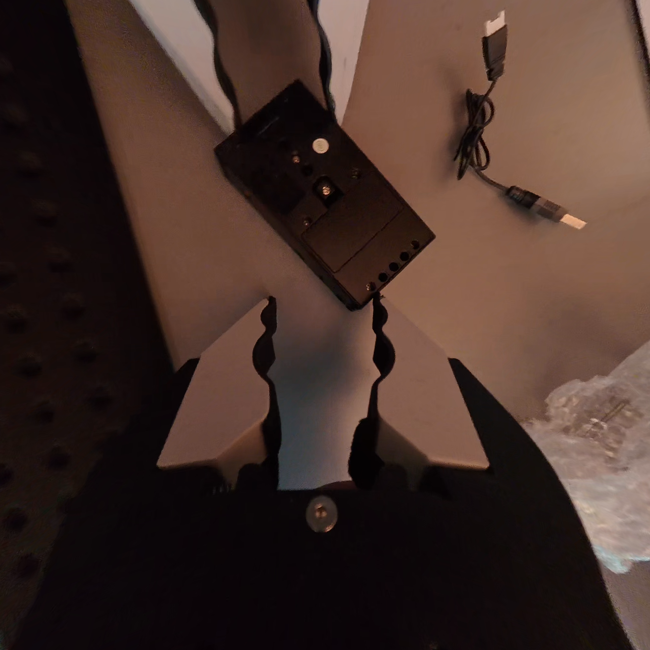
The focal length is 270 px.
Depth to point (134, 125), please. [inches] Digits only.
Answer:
5.8
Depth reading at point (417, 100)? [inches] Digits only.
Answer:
6.6
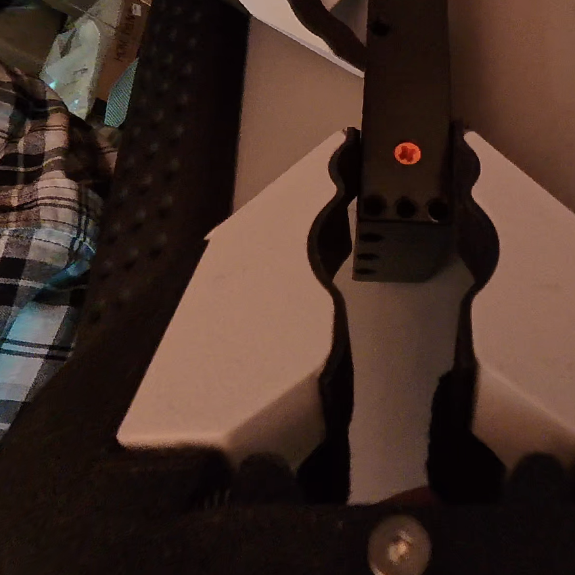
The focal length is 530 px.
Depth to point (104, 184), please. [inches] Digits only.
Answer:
14.1
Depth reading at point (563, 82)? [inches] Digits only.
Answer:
5.9
